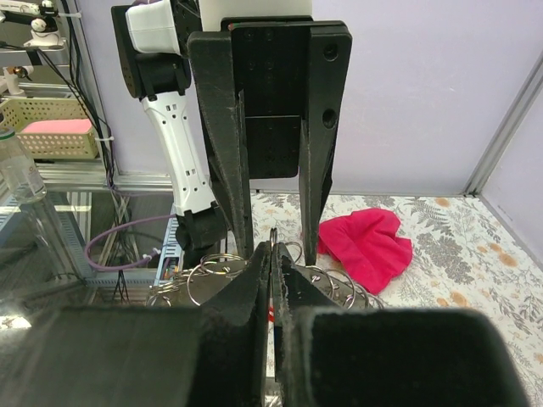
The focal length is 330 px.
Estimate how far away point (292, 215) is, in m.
0.804
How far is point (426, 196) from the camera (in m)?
0.926
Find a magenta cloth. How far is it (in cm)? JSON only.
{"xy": [361, 239], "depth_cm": 69.9}
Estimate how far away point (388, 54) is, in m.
0.728
